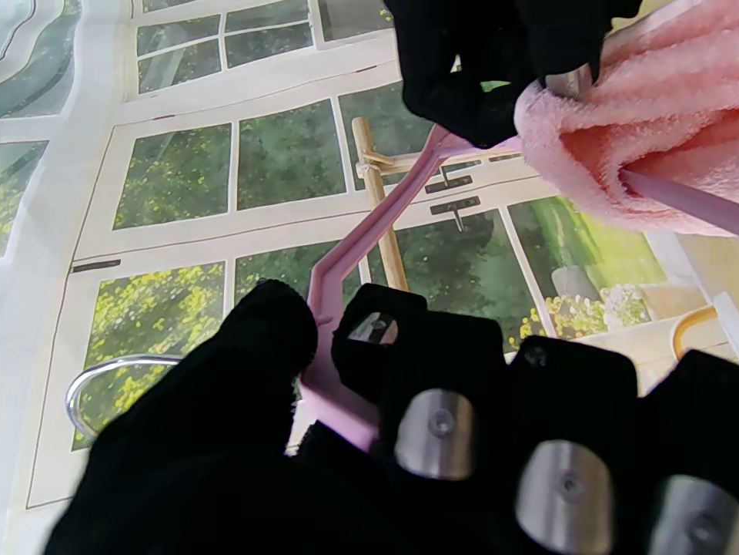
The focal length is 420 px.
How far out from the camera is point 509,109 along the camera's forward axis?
0.17m

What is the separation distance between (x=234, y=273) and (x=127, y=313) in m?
0.14

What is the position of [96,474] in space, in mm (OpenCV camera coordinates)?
(-40, 29, 64)

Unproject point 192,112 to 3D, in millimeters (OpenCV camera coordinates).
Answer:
(-303, -285, 749)

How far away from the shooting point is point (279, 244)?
2.009 ft

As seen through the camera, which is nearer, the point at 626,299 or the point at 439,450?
the point at 439,450

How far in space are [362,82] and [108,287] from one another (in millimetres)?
515

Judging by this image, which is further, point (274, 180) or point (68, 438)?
point (274, 180)

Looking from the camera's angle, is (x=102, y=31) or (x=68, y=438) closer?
(x=68, y=438)

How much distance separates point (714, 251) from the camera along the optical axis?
0.41m

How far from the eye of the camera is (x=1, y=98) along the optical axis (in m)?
0.79

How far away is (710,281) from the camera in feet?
1.40

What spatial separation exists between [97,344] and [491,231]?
1.767ft

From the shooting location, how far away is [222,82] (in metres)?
0.78

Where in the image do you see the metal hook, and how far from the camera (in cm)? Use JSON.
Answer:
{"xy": [73, 397], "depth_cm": 51.4}

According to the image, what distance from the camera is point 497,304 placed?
543 mm

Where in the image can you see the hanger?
[338,269]

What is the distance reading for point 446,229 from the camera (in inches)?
23.81

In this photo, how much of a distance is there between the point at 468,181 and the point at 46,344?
610 mm
